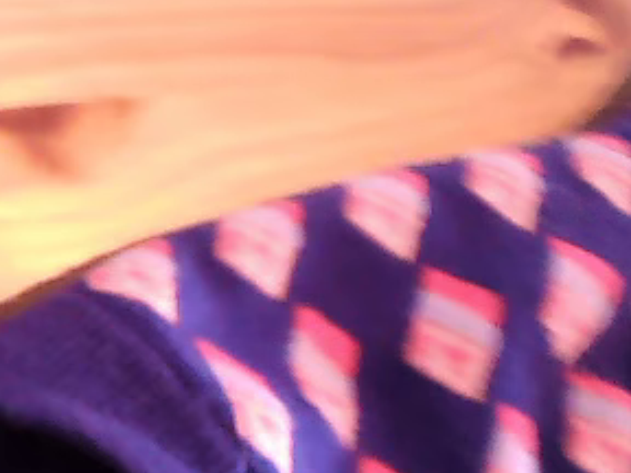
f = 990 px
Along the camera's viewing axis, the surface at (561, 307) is 0.191 metres out.
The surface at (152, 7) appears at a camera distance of 0.179 metres.
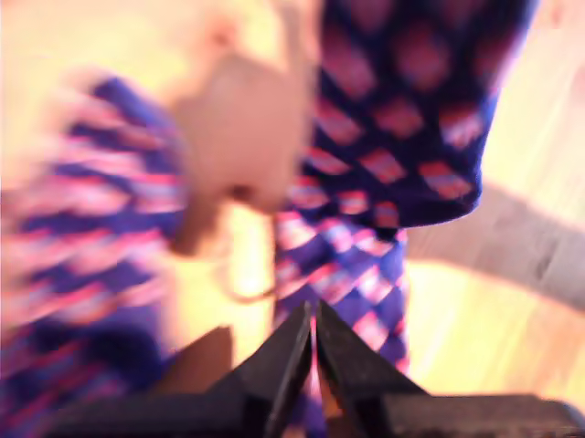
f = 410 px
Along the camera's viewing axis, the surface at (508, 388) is 0.261 metres out.
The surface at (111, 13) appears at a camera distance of 0.240 metres.
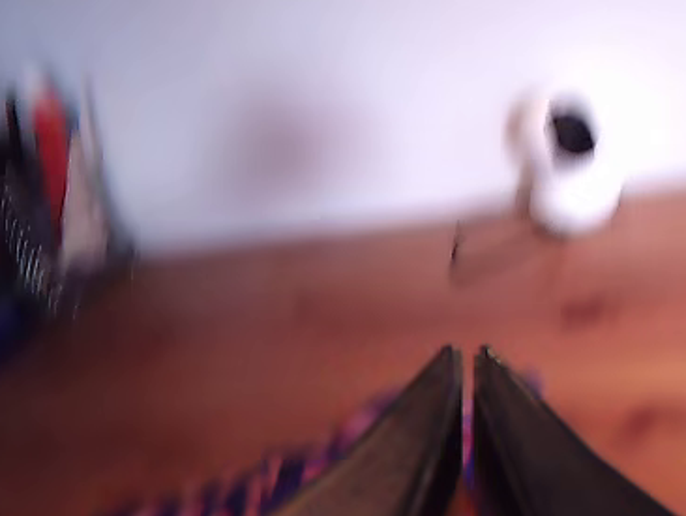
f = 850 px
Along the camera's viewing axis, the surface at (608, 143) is 0.741 metres out.
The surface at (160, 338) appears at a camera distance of 0.828 metres.
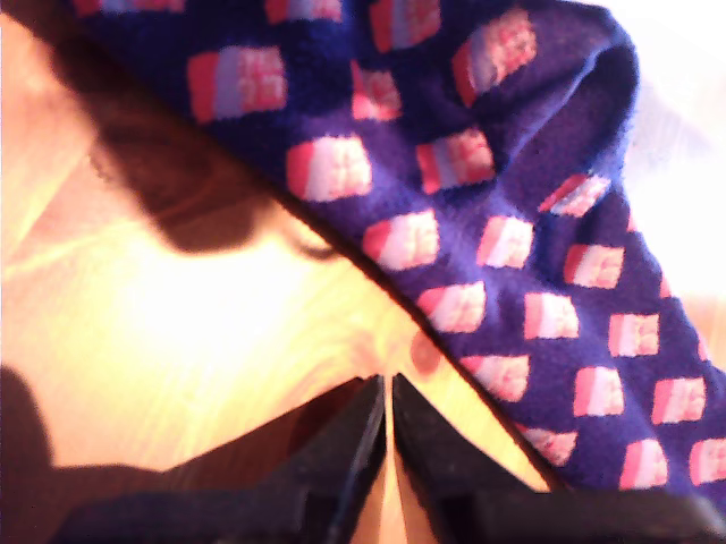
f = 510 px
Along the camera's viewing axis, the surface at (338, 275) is 0.138 metres out.
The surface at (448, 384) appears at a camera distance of 0.153 metres.
